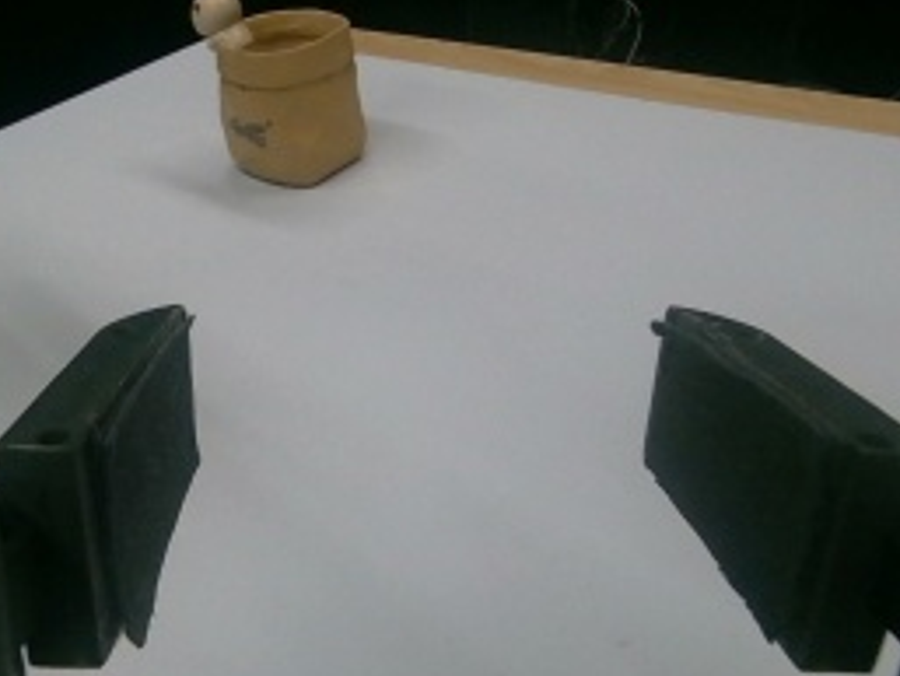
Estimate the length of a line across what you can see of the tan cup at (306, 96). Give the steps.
Real size ≈ 7.5 cm
Edges: (221, 109), (356, 89)
Size in pixels = sqrt((356 - 221)^2 + (109 - 89)^2) = 136 px
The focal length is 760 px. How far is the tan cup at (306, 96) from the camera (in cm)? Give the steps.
Depth = focal length * real size / size in pixels = 760 * 7.5 / 136 = 41.9 cm
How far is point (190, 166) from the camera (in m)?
0.471
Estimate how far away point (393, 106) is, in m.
0.502
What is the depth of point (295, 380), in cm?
29.7
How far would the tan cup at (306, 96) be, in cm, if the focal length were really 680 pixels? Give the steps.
Depth = focal length * real size / size in pixels = 680 * 7.5 / 136 = 37.5 cm
